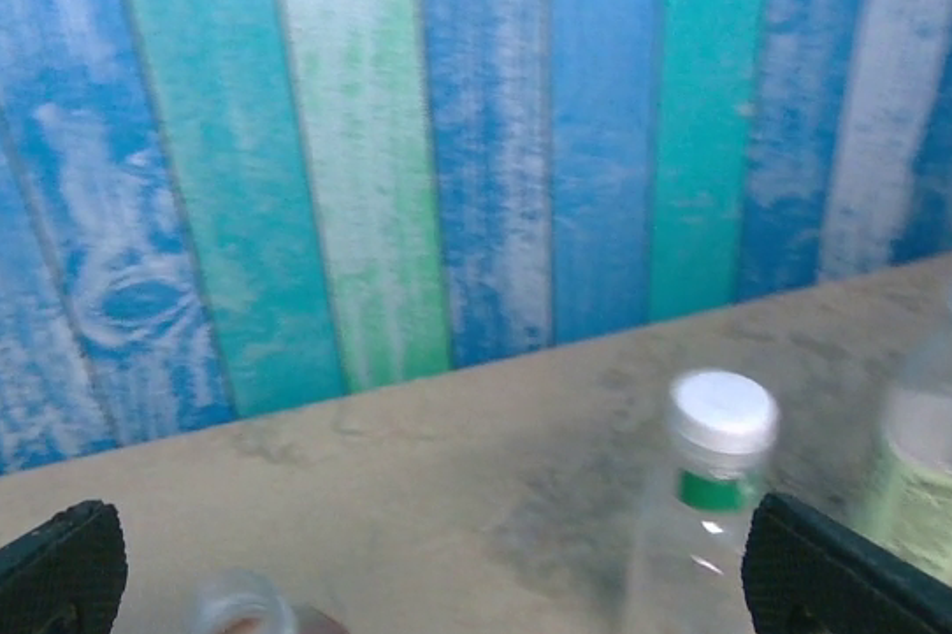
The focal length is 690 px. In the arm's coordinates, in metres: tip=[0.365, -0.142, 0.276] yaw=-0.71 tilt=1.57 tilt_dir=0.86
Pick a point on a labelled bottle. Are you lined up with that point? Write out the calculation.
Labelled bottle: pixel (931, 453)
Going straight down, the gripper lands: below the picture
Offset right in the picture ≈ 0.205 m
Offset up in the picture ≈ 0.163 m
Picture right, in the arm's axes = (cos(yaw), sin(yaw)) = (cos(-0.71), sin(-0.71)) = (0.758, -0.652)
Picture up, in the arm's axes = (-sin(yaw), cos(yaw)) = (0.652, 0.758)
Move = offset right * picture right + offset up * picture up = 0.205 * (0.758, -0.652) + 0.163 * (0.652, 0.758) = (0.262, -0.010) m
New position = tip + move = (0.365, -0.142) + (0.262, -0.010) = (0.627, -0.152) m
Distance to move = sqrt(0.262^2 + (-0.010)^2) = 0.262 m
Lined up (within 0.02 m)? 0.262 >= 0.02, so no
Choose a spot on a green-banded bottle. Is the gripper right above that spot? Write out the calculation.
Green-banded bottle: pixel (705, 524)
Going straight down, the gripper lands: below the picture
Offset right in the picture ≈ 0.103 m
Offset up in the picture ≈ 0.145 m
Picture right, in the arm's axes = (cos(yaw), sin(yaw)) = (cos(-0.71), sin(-0.71)) = (0.758, -0.652)
Picture up, in the arm's axes = (-sin(yaw), cos(yaw)) = (0.652, 0.758)
Move = offset right * picture right + offset up * picture up = 0.103 * (0.758, -0.652) + 0.145 * (0.652, 0.758) = (0.173, 0.043) m
New position = tip + move = (0.365, -0.142) + (0.173, 0.043) = (0.538, -0.099) m
Distance to move = sqrt(0.173^2 + 0.043^2) = 0.178 m
Lined up (within 0.02 m)? 0.178 >= 0.02, so no
